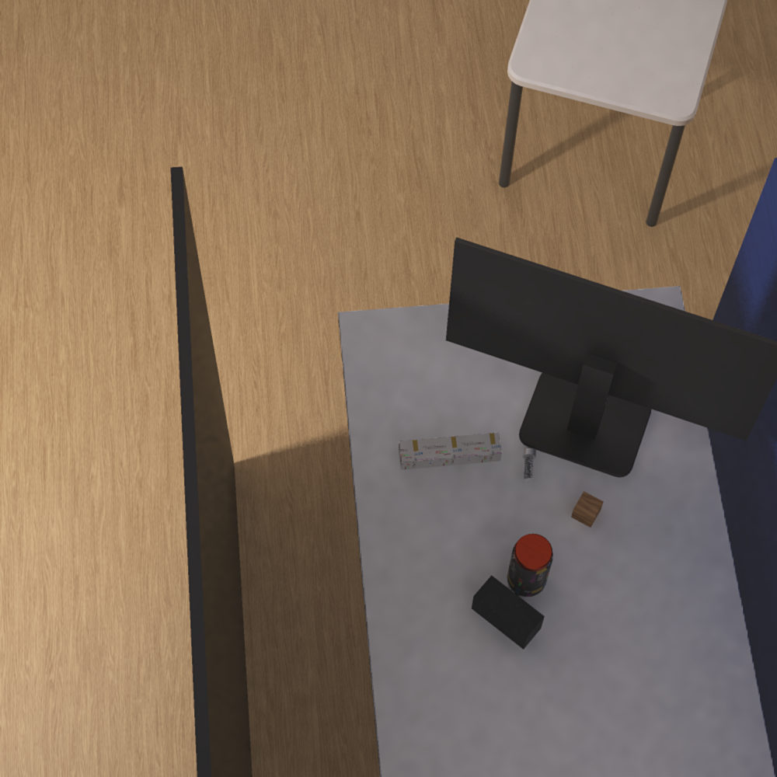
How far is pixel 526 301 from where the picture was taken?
112.72 inches

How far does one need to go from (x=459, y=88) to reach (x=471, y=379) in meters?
1.390

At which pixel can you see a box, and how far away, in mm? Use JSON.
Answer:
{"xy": [450, 451], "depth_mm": 3120}

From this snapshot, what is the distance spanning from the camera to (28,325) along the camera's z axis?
13.350ft

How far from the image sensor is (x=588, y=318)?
283.8 cm

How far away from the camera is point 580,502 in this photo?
120.96 inches

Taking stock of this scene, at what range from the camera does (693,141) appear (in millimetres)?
4327

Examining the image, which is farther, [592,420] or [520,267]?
[592,420]

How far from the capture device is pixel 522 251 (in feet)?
13.704

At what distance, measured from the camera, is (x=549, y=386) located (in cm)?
320.9

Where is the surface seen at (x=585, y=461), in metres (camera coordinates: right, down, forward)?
(0.365, 0.134, 3.142)

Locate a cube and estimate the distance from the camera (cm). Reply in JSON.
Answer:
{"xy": [587, 509], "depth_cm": 306.6}

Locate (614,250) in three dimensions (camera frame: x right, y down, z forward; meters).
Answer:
(0.558, -0.340, 4.181)

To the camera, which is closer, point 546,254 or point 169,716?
point 169,716

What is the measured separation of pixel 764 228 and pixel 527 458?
59.8 centimetres

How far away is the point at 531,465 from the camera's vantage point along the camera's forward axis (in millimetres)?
3127

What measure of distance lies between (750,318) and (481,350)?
1.743 ft

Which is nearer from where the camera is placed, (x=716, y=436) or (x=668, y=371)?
(x=668, y=371)

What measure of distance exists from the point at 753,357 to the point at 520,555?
0.522 meters
